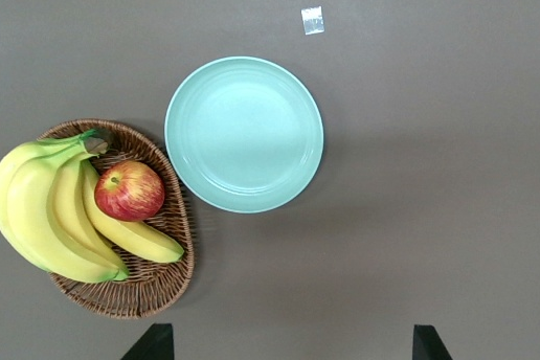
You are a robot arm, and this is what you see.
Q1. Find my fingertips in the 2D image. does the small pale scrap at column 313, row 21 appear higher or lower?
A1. The small pale scrap at column 313, row 21 is higher in the 2D image.

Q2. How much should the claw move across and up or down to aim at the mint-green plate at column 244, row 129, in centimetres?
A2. You'd go 8.8 centimetres left and 9.6 centimetres up.

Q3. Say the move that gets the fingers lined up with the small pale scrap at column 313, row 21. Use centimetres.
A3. 0.1 centimetres right and 22.6 centimetres up to line up with the small pale scrap at column 313, row 21.

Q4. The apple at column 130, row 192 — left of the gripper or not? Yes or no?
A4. yes

